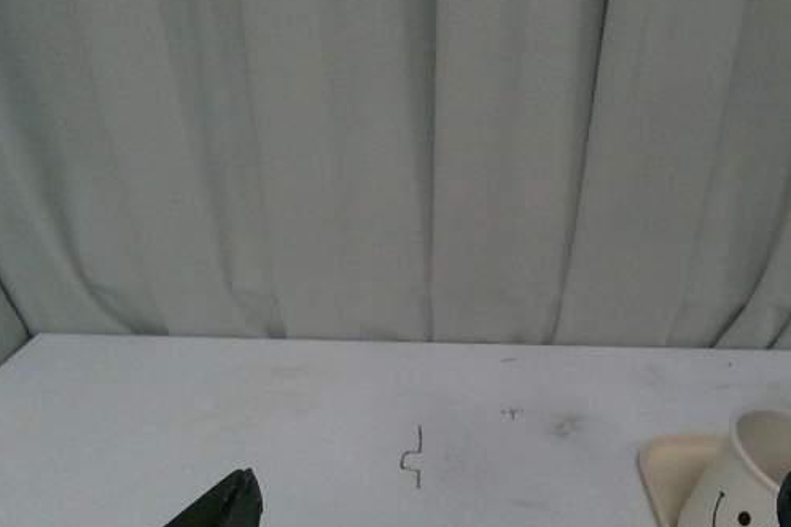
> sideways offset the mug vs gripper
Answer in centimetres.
15.1 right
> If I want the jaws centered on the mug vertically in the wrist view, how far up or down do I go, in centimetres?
19.4 down
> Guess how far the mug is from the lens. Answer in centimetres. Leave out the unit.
36.0
